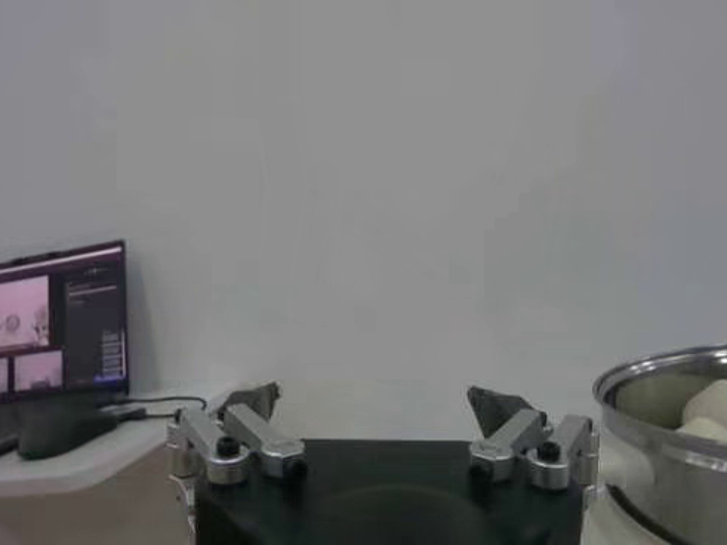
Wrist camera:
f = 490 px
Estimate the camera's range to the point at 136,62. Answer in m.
0.834 m

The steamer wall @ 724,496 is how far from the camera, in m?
0.267 m

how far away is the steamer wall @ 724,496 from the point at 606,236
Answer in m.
0.457 m

